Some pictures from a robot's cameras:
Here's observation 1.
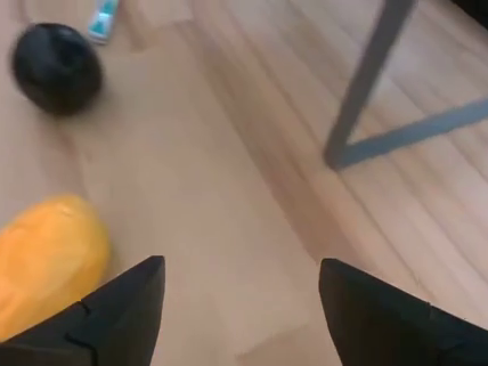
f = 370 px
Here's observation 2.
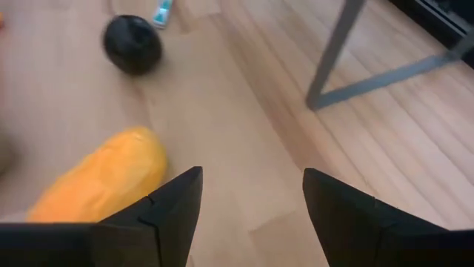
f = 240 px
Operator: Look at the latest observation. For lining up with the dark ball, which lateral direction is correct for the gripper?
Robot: Left.
